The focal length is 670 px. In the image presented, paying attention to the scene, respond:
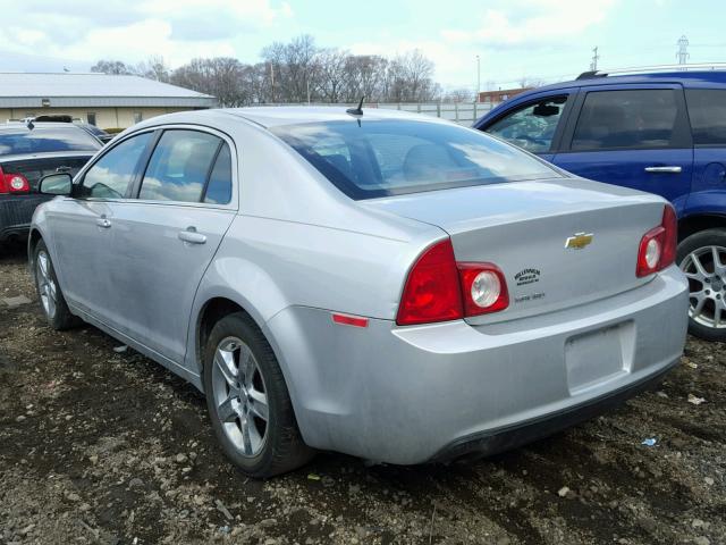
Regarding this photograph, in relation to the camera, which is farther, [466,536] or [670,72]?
[670,72]

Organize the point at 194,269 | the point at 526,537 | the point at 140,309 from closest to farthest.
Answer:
1. the point at 526,537
2. the point at 194,269
3. the point at 140,309

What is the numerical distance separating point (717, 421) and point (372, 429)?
6.79 ft

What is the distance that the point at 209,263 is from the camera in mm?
3004

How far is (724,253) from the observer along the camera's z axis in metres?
4.38

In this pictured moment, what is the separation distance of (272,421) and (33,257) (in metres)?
3.74

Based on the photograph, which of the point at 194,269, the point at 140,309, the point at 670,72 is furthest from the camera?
the point at 670,72

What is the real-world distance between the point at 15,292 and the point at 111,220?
3683 mm

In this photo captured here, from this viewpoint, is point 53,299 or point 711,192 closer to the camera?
point 711,192

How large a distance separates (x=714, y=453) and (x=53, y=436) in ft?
10.8

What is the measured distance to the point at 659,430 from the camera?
3.33m

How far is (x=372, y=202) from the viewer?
258 cm

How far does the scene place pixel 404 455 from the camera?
233 centimetres

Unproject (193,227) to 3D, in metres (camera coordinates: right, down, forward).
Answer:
(-0.80, -0.21, 3.15)

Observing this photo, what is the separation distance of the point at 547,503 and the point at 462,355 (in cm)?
95

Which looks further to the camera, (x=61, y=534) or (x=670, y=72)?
(x=670, y=72)

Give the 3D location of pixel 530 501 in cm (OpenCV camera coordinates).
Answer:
(69, 94, 276)

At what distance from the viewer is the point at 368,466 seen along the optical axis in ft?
10.1

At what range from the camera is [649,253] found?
9.23ft

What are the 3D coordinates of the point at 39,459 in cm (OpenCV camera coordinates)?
(-159, 92, 330)

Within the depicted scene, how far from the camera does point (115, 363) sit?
4566 mm

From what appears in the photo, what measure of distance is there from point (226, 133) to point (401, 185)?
946 millimetres

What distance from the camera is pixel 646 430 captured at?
3332 mm
